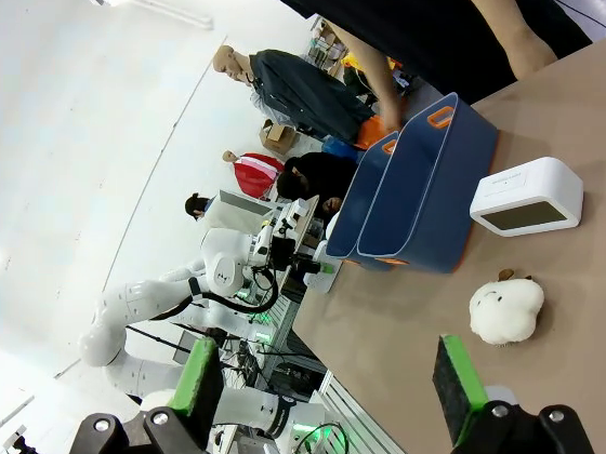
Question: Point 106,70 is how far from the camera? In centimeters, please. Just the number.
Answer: 345

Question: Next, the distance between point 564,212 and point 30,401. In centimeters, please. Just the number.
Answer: 438

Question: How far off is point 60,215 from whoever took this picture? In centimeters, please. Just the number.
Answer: 343

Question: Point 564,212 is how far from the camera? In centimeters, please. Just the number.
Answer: 33

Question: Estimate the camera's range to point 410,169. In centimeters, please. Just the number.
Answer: 73

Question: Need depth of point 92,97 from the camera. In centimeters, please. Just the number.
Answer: 343

